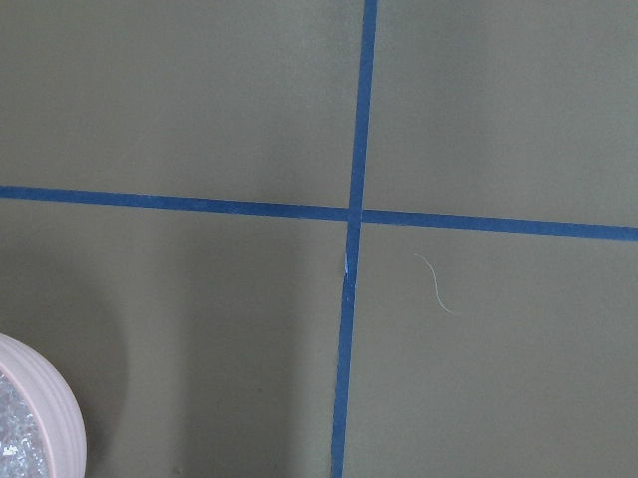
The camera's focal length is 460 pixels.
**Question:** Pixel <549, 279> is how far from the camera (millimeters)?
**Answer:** 347 millimeters

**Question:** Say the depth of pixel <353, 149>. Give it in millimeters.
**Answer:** 358 millimeters

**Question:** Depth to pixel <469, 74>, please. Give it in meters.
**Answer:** 0.355 meters

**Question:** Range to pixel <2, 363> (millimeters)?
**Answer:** 267 millimeters

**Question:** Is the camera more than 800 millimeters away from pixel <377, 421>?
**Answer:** No

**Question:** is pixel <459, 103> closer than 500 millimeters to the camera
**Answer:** Yes

